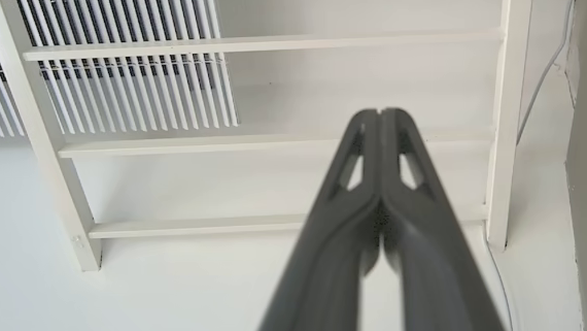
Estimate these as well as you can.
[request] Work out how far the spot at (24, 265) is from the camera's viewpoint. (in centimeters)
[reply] 115.6 cm
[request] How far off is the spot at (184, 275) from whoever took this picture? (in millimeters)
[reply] 1115 mm
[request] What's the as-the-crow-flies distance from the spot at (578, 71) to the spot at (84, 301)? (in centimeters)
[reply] 105.5 cm
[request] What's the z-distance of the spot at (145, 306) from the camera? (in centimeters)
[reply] 111.4 cm
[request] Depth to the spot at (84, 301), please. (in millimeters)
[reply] 1129 mm
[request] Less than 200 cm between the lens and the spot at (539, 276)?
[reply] Yep
